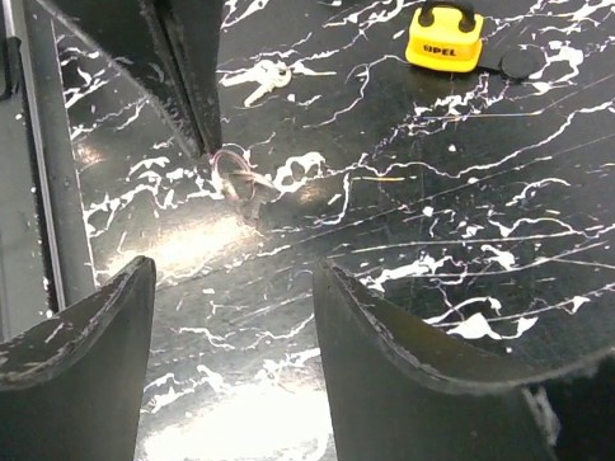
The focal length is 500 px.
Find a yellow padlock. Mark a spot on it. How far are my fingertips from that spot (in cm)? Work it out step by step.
Where the fingertips would meet: pixel (234, 264), depth ≈ 14.9 cm
Yellow padlock: pixel (445, 42), depth ≈ 33.3 cm
Forward = object depth - fingertip depth = 33.3 - 14.9 = 18.4 cm
Right of the fingertips ≈ 14.0 cm
Down from the fingertips ≈ -12.5 cm
Straight-line distance = √(forward² + right² + down²) = √(18.4² + 14.0² + (-12.5)²) = 26.3 cm
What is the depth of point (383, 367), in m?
0.078
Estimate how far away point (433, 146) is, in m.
0.353
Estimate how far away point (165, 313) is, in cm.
37.5
